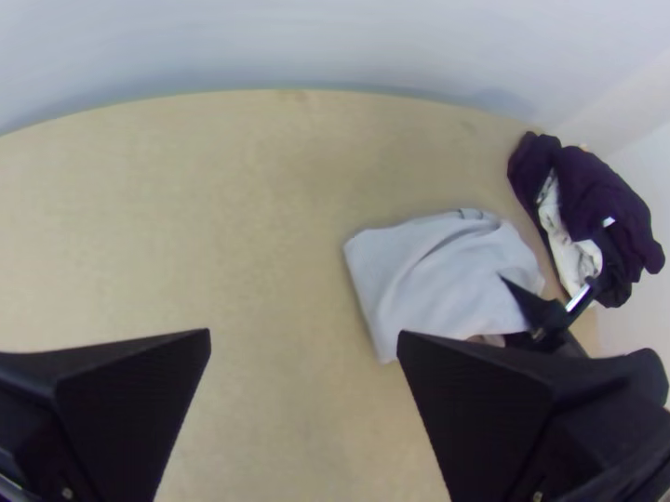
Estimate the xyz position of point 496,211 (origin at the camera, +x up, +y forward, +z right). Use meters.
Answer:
(0.064, 0.468, 0.261)

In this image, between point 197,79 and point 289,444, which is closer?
point 289,444

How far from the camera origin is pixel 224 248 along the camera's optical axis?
316mm

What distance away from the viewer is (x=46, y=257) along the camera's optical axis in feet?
0.793

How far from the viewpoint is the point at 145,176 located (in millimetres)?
303

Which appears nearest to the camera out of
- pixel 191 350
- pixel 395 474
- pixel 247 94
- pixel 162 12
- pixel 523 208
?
pixel 191 350

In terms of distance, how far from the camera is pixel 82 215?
267 mm

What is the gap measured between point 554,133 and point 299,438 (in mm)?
1110

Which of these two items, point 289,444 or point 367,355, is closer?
point 289,444

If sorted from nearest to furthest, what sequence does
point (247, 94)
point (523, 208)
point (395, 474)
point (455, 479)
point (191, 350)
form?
point (455, 479) < point (191, 350) < point (395, 474) < point (247, 94) < point (523, 208)

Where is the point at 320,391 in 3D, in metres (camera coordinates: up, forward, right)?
(-0.148, 0.314, -0.013)

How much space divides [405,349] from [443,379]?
24mm

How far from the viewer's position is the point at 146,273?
0.281m

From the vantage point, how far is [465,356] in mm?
71

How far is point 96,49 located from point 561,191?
26.75 inches

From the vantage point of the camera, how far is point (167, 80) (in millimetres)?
333

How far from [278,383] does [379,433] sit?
134 mm

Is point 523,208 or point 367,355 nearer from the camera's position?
point 367,355

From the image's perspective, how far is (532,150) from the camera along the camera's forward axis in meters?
0.488

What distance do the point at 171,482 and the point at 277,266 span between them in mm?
266

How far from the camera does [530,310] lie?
0.972ft

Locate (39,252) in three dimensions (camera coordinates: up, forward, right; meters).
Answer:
(0.000, 0.239, -0.319)

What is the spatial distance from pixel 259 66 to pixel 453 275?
0.357 metres
